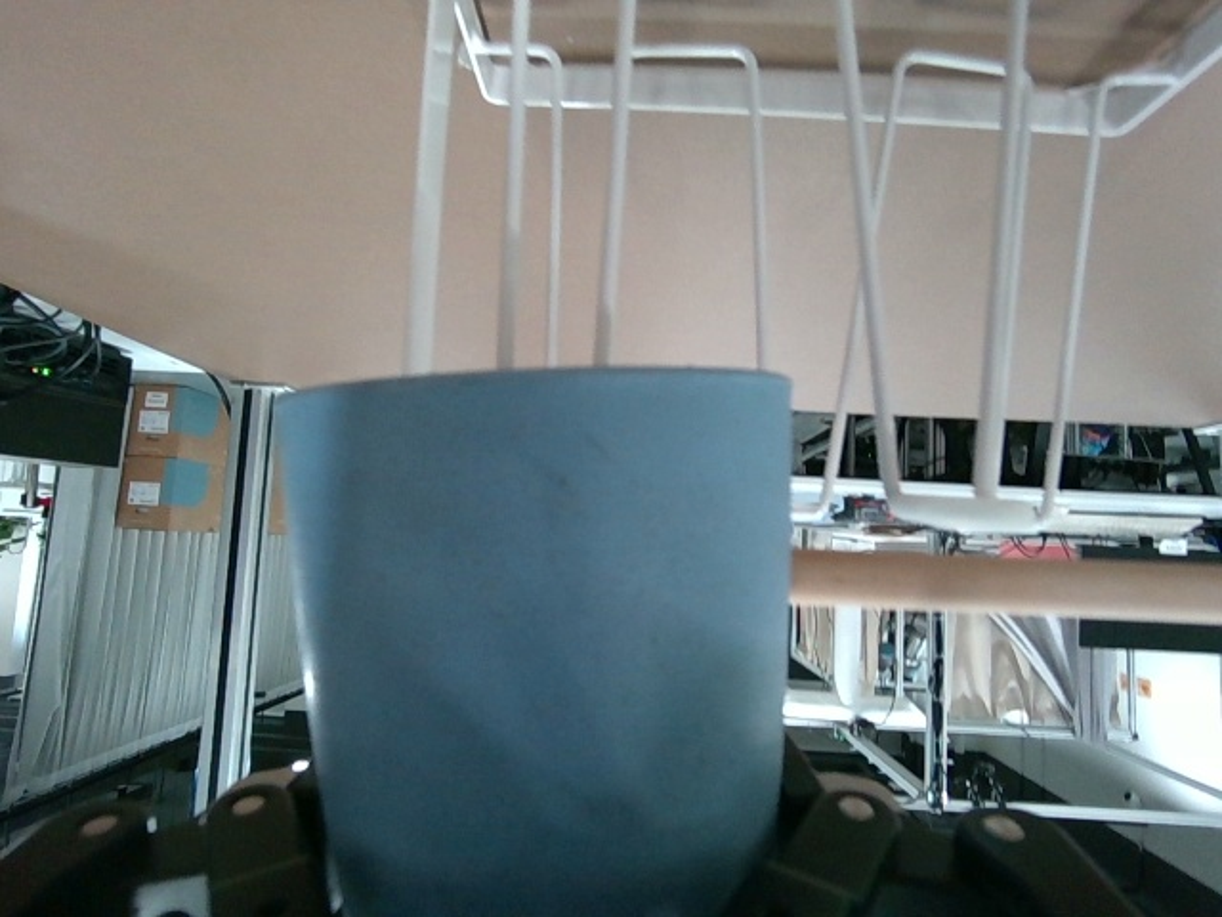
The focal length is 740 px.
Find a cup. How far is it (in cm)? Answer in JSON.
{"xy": [545, 631], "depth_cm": 9.2}
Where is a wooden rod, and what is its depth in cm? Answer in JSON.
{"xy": [1003, 583], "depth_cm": 17.1}
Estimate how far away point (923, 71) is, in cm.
25.3
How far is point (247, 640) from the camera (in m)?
0.846
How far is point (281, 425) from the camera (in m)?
0.105
